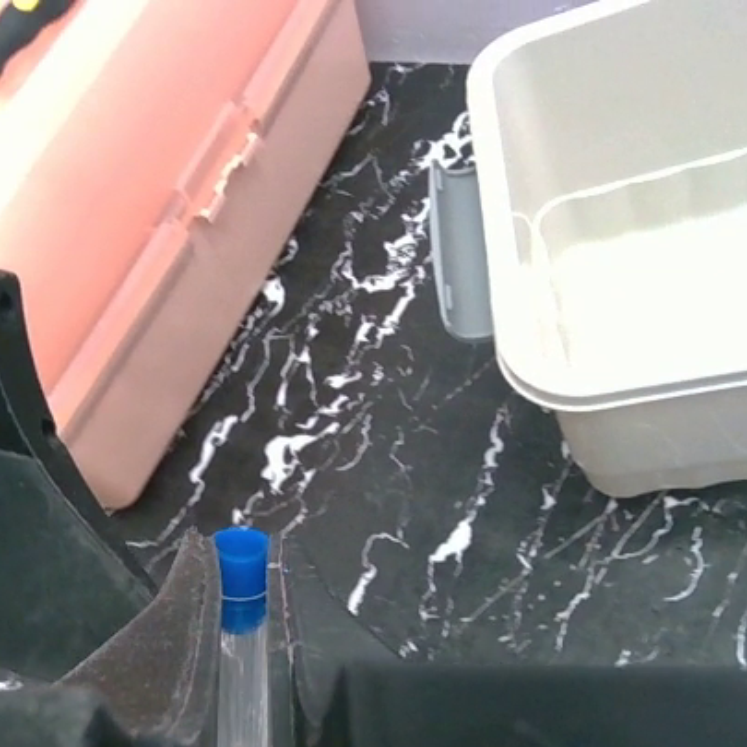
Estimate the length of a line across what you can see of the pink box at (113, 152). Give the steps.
Actual span ≈ 21.0 cm
Edges: (14, 63), (261, 284)
Span in the image = sqrt((261 - 14)^2 + (284 - 63)^2) = 331 px
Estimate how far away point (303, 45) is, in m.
0.525
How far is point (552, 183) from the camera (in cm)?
44.3
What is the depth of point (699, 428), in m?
0.317
